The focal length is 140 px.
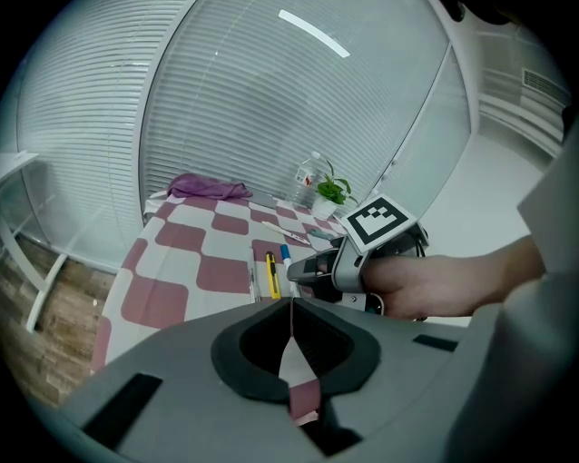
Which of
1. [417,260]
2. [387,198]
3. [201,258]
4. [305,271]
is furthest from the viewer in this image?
[201,258]

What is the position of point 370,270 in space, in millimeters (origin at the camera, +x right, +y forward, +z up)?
(80, 121, -38)

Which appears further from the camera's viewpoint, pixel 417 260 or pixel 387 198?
pixel 387 198

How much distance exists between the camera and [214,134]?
0.382 meters

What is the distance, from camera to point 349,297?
0.118 metres

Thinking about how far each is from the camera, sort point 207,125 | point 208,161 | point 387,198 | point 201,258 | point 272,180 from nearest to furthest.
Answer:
point 387,198 < point 201,258 < point 207,125 < point 208,161 < point 272,180

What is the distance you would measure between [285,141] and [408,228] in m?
0.519

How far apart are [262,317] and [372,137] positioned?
814 mm

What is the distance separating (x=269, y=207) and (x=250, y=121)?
317mm

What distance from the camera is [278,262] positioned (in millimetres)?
276

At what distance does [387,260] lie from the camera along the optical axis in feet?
0.386

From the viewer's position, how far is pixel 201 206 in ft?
1.010

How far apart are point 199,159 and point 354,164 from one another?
0.694m

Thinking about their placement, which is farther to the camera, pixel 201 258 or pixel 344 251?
pixel 201 258

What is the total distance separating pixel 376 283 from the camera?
0.118 metres

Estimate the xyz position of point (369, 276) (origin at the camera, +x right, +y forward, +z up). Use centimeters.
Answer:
(7.9, 12.0, -4.5)

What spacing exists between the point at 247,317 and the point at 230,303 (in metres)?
0.129

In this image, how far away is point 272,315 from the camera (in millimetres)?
77

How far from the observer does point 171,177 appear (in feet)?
1.353

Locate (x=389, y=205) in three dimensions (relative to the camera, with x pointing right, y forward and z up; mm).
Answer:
(112, 132, 29)

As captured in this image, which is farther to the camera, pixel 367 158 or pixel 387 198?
pixel 367 158

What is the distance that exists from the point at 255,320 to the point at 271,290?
0.161 m

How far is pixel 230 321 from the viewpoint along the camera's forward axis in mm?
62
